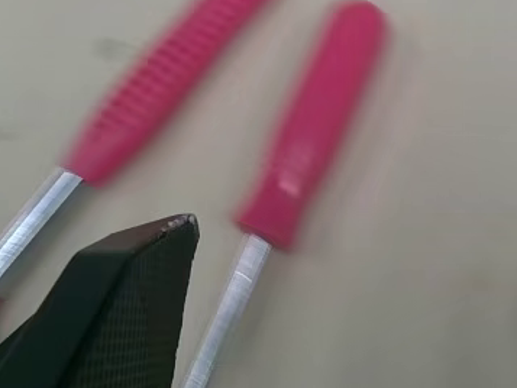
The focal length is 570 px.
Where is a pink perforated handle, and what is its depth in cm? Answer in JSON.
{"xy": [309, 138], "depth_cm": 16.6}
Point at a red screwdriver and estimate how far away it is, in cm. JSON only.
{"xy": [348, 52], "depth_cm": 17.6}
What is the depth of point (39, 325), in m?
0.061
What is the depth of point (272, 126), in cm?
18.0
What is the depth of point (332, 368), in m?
0.146
